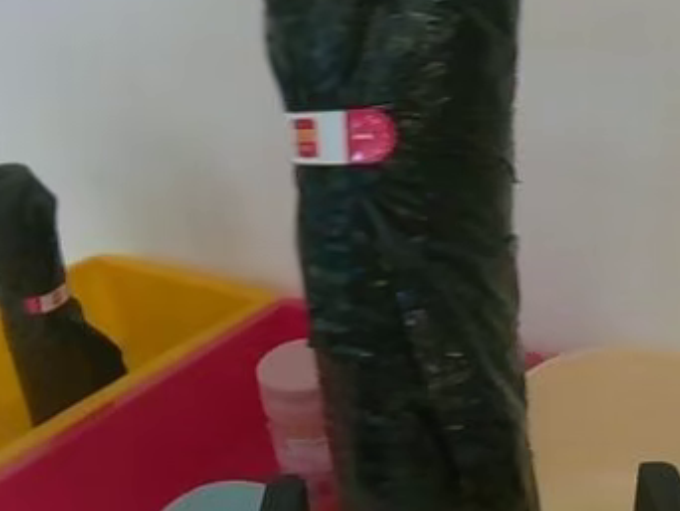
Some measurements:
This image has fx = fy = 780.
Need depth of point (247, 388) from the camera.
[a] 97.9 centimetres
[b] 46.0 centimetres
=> [b] 46.0 centimetres
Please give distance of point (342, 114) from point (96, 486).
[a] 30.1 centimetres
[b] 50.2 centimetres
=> [a] 30.1 centimetres
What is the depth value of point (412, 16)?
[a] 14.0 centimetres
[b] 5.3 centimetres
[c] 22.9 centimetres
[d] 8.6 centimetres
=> [a] 14.0 centimetres
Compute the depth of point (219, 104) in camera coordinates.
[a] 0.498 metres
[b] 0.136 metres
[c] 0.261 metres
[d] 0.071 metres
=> [a] 0.498 metres
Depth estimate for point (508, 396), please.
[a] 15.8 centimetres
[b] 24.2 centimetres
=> [a] 15.8 centimetres
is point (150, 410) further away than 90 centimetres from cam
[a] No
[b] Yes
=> [a] No
